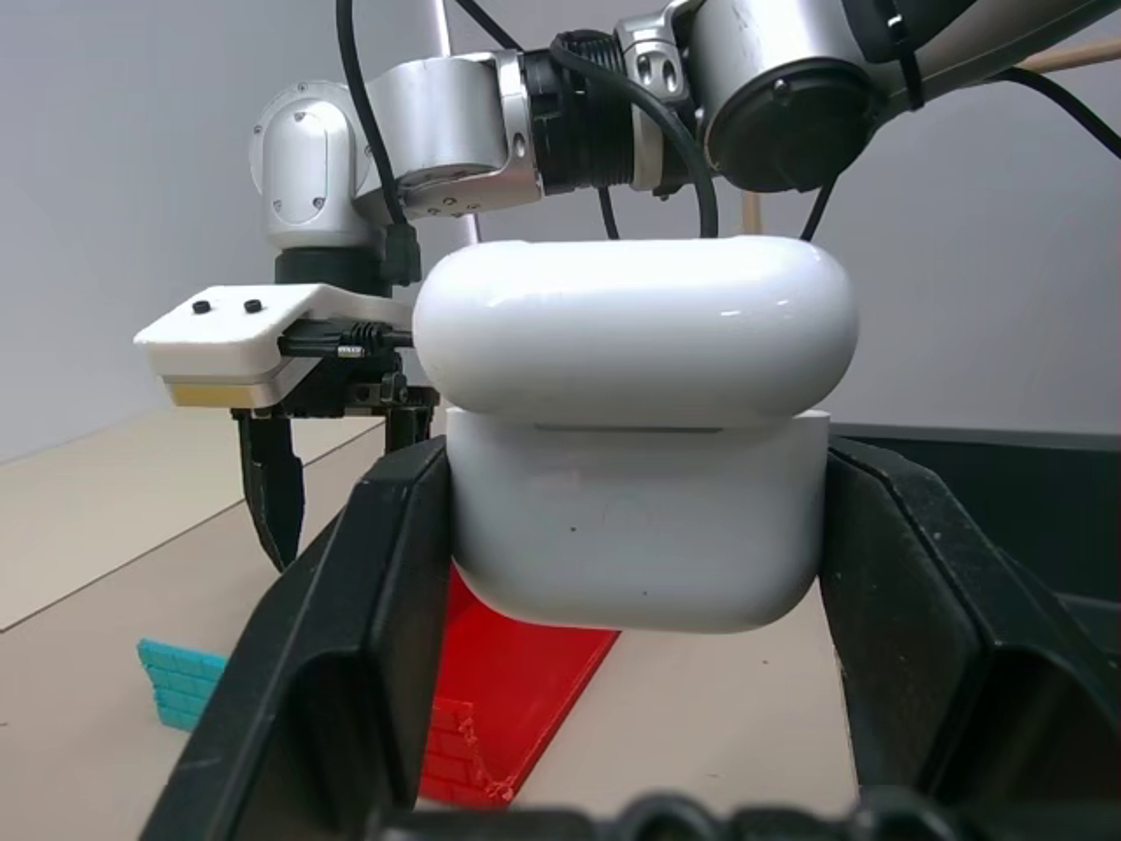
Could a parallel gripper set to 0.1 m close around the case?
=> yes
